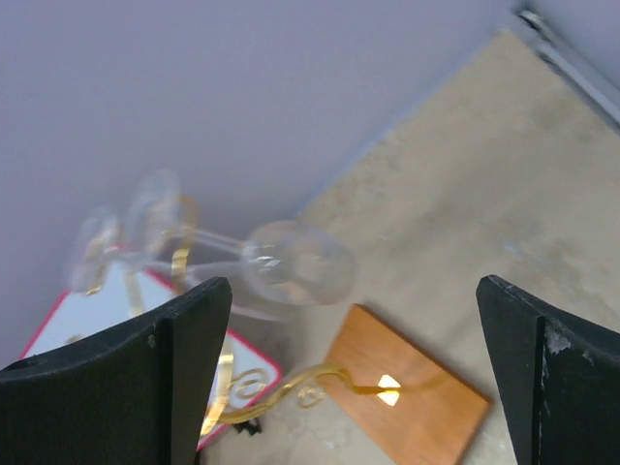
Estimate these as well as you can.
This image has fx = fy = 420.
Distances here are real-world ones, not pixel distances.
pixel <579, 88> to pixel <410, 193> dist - 23 centimetres.
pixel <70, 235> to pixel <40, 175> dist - 11 centimetres.
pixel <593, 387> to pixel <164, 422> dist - 9 centimetres.
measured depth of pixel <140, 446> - 9 centimetres.
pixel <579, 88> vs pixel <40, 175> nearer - Pixel <579, 88>.
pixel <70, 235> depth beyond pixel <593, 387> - 55 centimetres.
